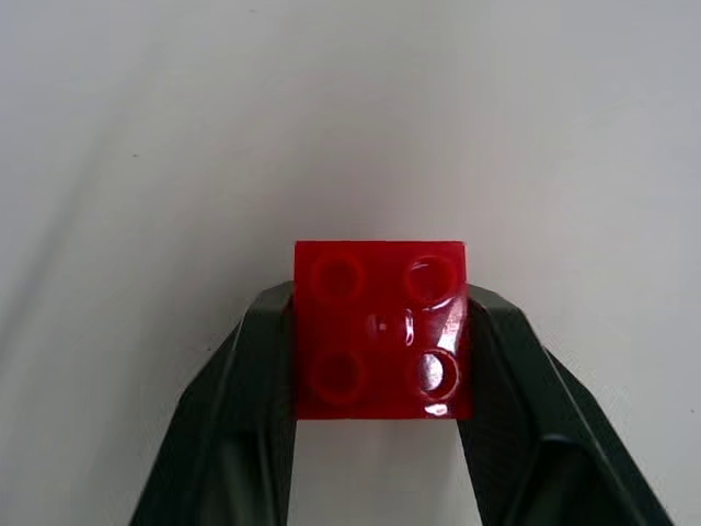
depth from camera for the red cube seen at (379, 328)
Answer: The red cube seen at (379, 328) appears at a camera distance of 7.7 cm.
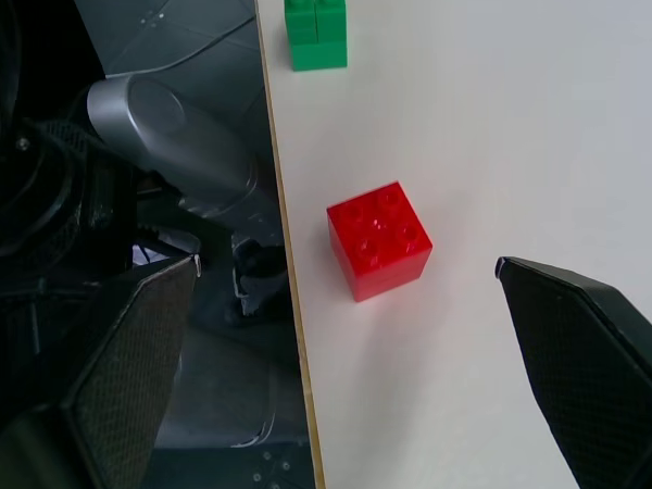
depth from camera for the red cube seen at (379, 239)
Answer: The red cube seen at (379, 239) appears at a camera distance of 16.4 cm.
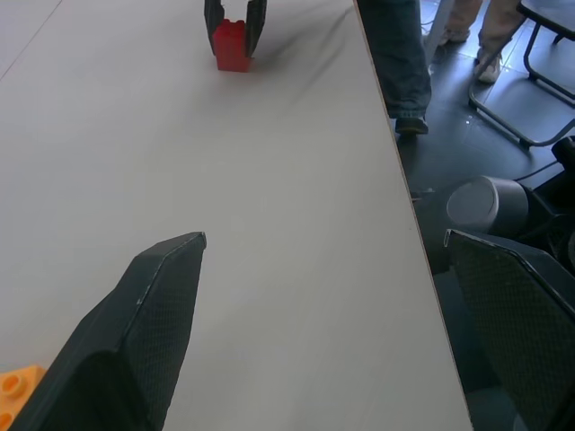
depth from camera for the red cube seen at (231, 45)
Answer: The red cube seen at (231, 45) appears at a camera distance of 34.2 cm.
